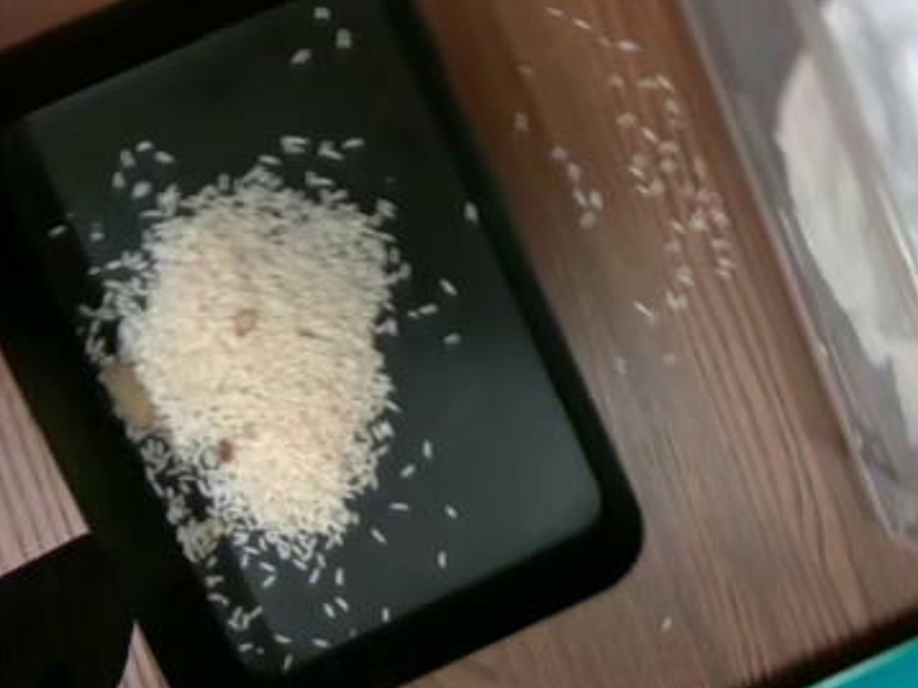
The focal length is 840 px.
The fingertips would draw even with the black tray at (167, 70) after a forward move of 264 millimetres.
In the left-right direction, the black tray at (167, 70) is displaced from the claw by 146 millimetres to the left.
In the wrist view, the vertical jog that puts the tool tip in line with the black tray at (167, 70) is 4 millimetres up.
